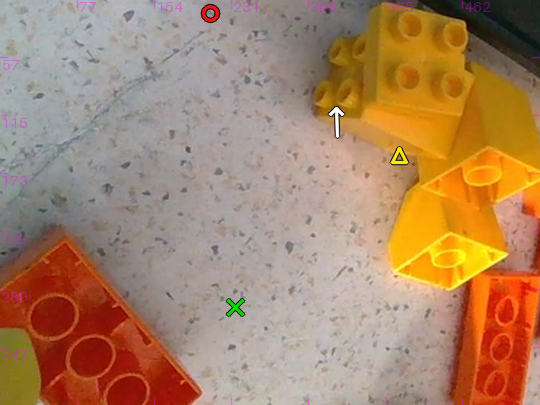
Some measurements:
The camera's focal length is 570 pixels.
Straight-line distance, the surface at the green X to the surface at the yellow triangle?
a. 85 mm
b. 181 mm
a
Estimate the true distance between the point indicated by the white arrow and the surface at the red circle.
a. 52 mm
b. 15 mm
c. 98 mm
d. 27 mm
a
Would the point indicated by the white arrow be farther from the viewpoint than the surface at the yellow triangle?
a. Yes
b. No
b
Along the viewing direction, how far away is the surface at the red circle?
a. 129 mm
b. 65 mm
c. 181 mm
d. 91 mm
c
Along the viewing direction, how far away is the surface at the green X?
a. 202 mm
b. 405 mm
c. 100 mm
a
